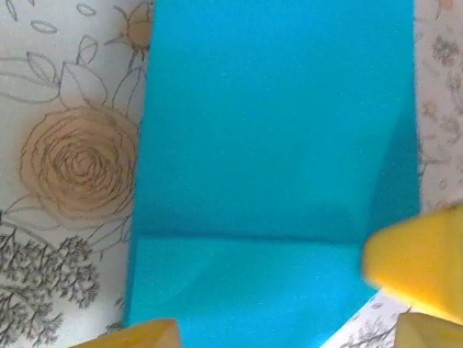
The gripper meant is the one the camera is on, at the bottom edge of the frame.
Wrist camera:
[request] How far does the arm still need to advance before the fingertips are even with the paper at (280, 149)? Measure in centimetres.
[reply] 7.5 cm
